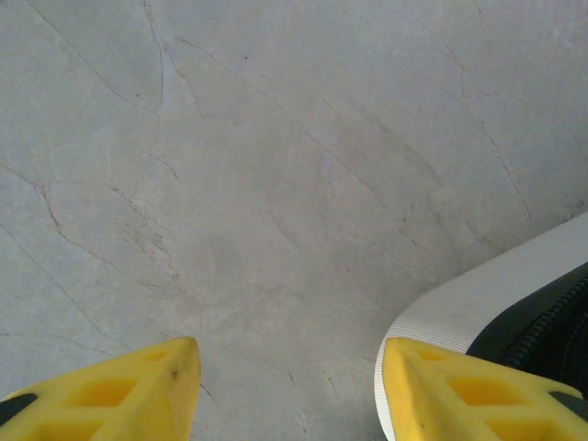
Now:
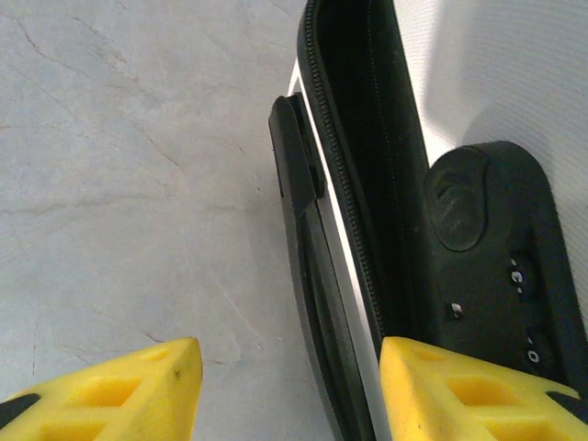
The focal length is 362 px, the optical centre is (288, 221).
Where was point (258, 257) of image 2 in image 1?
out of view
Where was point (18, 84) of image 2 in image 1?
[29, 277]
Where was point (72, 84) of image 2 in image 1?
[95, 278]
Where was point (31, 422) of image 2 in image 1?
on the gripper
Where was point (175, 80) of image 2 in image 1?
[224, 279]
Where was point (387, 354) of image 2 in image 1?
on the gripper
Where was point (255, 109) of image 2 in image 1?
[317, 324]
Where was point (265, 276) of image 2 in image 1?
out of view
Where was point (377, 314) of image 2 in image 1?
out of view
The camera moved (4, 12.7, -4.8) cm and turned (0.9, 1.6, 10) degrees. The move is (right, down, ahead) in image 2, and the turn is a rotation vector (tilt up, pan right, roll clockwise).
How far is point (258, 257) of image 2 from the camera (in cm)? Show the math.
Match in image 1: out of view, so can't triangulate
Depth ≈ 22.1 cm
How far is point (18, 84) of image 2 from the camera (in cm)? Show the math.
Match in image 1: (29, 277)
Lens distortion: small
Without the rotation = (29, 277) rotated by (-0.9, -1.6, -10) degrees = (27, 330)
Disparity in y = 330 - 84 = 246 px
Pixels from centre = 330 - 221 = 109 px
Depth = (focal length · move down - pixels from centre · move ahead) / disparity = (362 · 12.7 - 109 · (-4.8)) / 246 = (4597.4 - (-523.2)) / 246 = 5120.6 / 246 = 20.8 cm
